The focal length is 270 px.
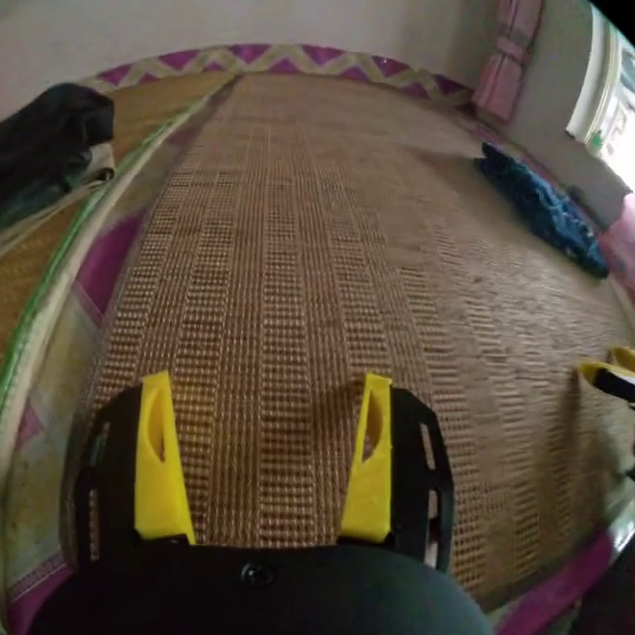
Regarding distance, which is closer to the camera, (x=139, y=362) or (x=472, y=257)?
(x=139, y=362)

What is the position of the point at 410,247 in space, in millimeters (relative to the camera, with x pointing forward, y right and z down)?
(370, 130, -99)

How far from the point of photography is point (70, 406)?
184 mm

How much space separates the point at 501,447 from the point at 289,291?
27.3cm

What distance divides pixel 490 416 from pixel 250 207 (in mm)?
389

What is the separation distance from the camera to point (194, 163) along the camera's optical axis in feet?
1.402

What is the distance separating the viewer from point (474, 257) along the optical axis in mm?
393

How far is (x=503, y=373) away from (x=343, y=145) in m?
0.557

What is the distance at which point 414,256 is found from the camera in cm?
35.9

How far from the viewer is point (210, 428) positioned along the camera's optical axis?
0.191 meters

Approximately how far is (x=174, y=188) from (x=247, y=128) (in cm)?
34.1

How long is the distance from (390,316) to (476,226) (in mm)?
328

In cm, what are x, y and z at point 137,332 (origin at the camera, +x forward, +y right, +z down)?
(22.7, -17.4, 0.9)

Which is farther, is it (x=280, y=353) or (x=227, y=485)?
(x=280, y=353)

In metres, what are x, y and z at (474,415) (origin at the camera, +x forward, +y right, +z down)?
(0.238, 0.160, 0.089)

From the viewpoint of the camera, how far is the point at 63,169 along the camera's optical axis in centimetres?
27.2

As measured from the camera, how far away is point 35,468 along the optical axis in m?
0.136

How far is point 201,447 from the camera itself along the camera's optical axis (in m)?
0.181

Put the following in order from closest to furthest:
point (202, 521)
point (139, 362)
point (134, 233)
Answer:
point (202, 521), point (139, 362), point (134, 233)

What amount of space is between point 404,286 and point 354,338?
0.344ft

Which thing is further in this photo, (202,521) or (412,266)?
(412,266)

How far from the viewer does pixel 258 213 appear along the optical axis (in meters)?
0.357

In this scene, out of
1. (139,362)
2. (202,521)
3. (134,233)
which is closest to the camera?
(202,521)
